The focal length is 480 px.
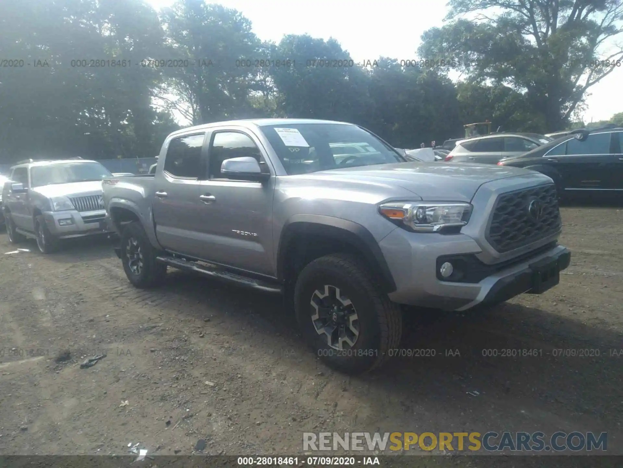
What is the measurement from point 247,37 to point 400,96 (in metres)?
14.6

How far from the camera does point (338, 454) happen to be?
270 cm

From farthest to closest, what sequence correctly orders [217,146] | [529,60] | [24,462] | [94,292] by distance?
1. [529,60]
2. [94,292]
3. [217,146]
4. [24,462]

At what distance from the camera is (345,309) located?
338 cm

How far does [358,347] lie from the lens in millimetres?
3271

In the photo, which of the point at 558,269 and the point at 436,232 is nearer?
the point at 436,232

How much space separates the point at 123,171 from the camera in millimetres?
28781

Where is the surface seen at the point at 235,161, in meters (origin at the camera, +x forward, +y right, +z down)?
(3.78, -0.60, -0.57)

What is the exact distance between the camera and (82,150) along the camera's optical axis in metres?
33.2

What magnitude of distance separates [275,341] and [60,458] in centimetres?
185

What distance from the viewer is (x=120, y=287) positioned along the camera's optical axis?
20.6ft

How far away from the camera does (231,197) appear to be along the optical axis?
422 cm

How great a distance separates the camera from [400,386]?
3.32 meters

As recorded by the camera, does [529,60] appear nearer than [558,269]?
No

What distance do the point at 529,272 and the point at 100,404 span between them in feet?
10.1

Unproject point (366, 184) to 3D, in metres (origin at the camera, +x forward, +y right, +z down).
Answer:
(3.29, 0.38, -0.34)

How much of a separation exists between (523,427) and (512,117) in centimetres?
2853

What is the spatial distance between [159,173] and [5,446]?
311 cm

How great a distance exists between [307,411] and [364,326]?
659mm

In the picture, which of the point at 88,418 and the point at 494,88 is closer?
the point at 88,418

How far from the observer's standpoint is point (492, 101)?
29234mm

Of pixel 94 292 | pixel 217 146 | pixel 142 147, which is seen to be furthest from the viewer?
pixel 142 147

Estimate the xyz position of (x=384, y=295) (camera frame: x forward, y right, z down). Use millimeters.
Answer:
(3156, 480, 403)
